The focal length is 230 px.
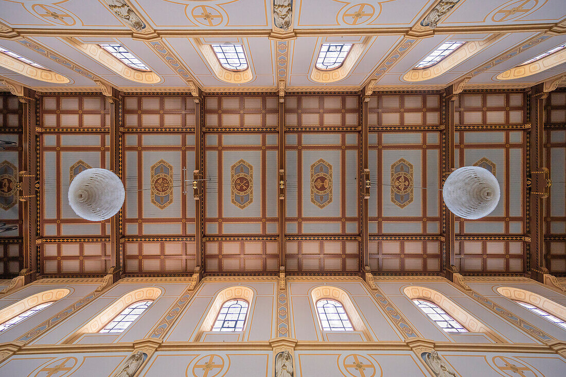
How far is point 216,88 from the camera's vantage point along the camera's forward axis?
31.1ft

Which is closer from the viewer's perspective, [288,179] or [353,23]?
[353,23]

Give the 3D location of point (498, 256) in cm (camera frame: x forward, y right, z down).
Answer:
(1003, 940, 297)

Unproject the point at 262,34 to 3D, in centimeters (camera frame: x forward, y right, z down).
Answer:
(587, -52, -393)

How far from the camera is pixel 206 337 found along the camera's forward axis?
6617 mm

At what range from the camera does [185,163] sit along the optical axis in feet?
33.3

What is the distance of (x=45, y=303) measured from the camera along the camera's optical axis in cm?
888

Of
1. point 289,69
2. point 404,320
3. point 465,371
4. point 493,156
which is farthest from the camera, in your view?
point 493,156

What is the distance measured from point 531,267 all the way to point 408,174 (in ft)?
20.5

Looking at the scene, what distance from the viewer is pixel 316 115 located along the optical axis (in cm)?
1010

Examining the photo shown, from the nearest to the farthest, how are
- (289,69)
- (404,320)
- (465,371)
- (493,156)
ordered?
(465,371), (404,320), (289,69), (493,156)

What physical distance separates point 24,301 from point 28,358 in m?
4.25

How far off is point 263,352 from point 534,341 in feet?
23.5

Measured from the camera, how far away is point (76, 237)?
10.0 metres

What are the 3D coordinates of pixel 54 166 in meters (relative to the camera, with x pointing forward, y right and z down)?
(9.91, -9.84, -0.96)

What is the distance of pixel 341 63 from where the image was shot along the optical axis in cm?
898

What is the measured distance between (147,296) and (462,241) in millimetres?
13434

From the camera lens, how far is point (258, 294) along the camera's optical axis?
28.0 feet

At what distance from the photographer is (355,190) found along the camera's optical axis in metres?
10.1

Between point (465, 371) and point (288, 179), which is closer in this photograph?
point (465, 371)

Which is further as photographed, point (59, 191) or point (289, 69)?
point (59, 191)

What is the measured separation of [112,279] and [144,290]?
4.43 feet

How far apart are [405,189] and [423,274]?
146 inches
